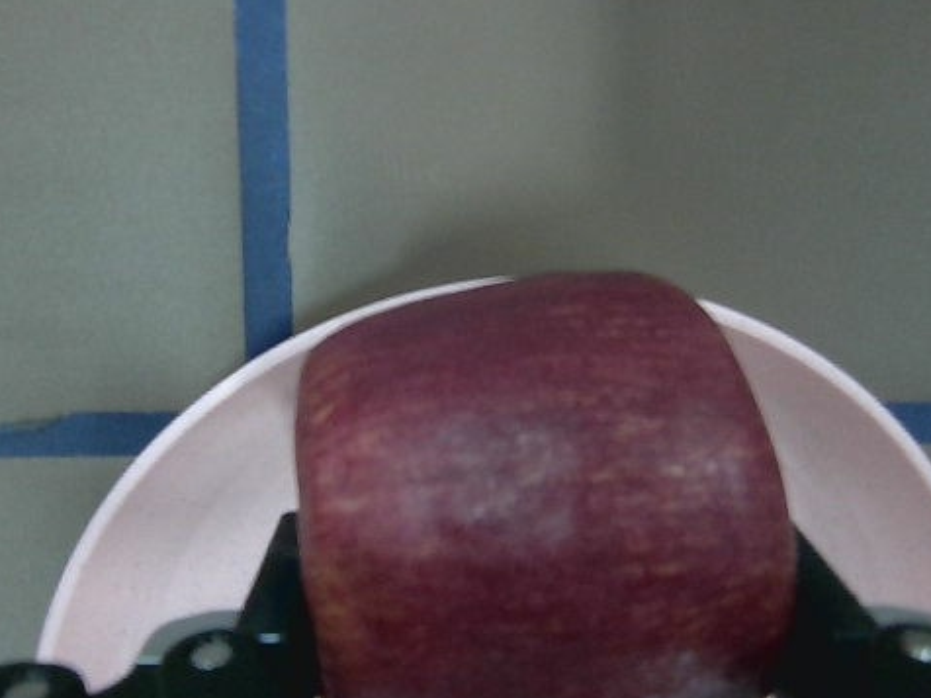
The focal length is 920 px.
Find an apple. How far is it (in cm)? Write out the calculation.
Pixel: (550, 536)
Edges: (304, 568), (783, 491)
Apparent span = √((783 − 304)² + (568 − 491)²) = 485 px
Real span ≈ 6.1 cm
Depth = focal length × real span / apparent span = 920 × 6.1 / 485 = 11.6 cm
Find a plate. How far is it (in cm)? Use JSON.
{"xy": [171, 550], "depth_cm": 18.2}
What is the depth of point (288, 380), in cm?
16.5
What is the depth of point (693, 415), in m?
0.114
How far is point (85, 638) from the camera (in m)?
0.178
